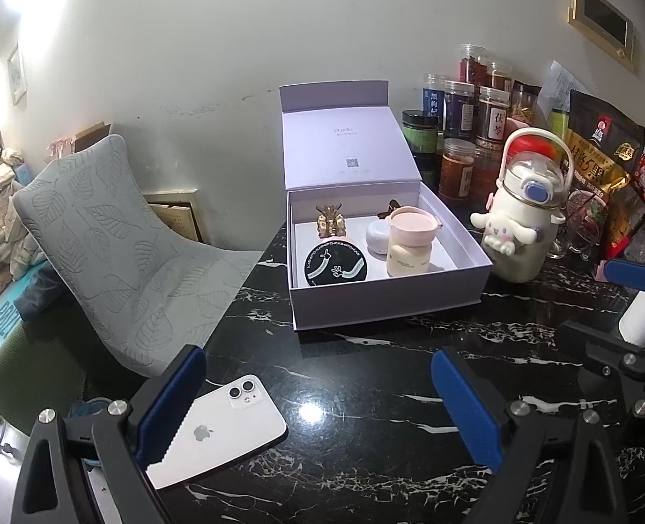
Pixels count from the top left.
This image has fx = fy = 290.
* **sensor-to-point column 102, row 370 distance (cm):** 70.2
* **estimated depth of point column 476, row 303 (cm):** 31.1
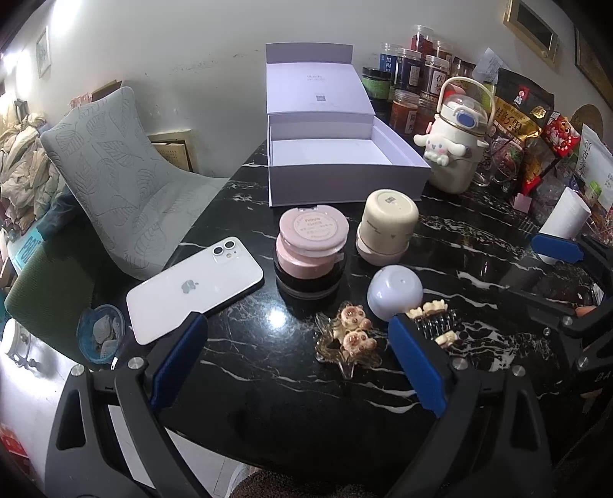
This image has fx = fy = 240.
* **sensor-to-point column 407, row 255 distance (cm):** 25.0
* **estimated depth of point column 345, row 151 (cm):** 41.2
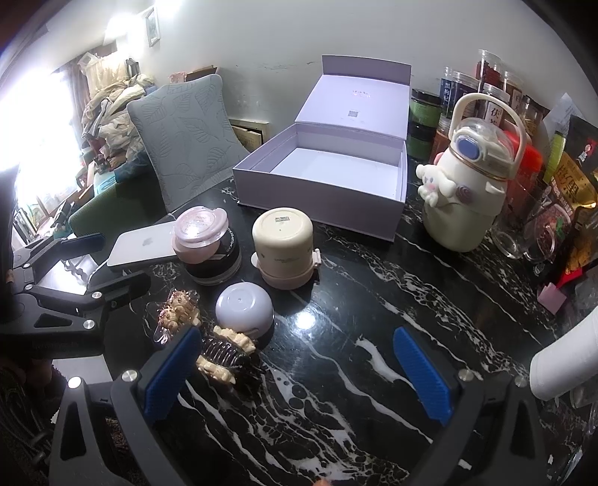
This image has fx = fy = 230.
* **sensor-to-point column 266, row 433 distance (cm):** 14.3
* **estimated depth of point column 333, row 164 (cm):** 39.3
